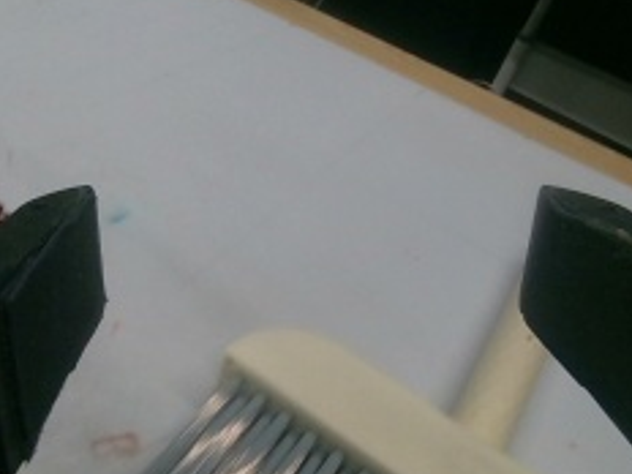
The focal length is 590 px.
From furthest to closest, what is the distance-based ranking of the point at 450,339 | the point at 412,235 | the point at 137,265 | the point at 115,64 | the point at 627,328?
1. the point at 115,64
2. the point at 412,235
3. the point at 450,339
4. the point at 137,265
5. the point at 627,328

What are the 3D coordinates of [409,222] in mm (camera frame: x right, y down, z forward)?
(48, -8, 315)

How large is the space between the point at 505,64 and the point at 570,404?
5.237 feet

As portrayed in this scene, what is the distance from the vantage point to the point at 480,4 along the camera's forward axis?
1.666 m

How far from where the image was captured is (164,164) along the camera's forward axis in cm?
29.1

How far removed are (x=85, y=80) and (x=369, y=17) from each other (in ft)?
5.477

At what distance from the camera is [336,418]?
0.188 m

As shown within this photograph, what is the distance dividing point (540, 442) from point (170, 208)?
179 millimetres

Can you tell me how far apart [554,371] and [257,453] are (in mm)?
144

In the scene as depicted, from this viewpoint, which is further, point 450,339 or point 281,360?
point 450,339

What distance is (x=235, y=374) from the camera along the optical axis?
195 millimetres

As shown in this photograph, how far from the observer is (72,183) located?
261 mm

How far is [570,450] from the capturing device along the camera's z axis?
236mm

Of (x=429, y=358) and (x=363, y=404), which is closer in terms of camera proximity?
(x=363, y=404)

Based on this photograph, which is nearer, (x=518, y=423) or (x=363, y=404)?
(x=363, y=404)

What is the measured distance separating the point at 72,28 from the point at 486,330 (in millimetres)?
309

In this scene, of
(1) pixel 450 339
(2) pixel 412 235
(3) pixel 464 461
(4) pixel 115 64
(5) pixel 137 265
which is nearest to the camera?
(3) pixel 464 461

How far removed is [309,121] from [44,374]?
0.302 meters

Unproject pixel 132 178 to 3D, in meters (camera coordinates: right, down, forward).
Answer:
(-0.088, -0.028, 0.276)

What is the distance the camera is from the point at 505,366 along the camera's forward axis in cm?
25.7

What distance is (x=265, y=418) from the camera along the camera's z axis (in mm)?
192

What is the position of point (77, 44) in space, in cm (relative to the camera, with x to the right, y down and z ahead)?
(-15.0, -12.0, 35.3)

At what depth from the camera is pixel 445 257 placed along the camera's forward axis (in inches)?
11.89
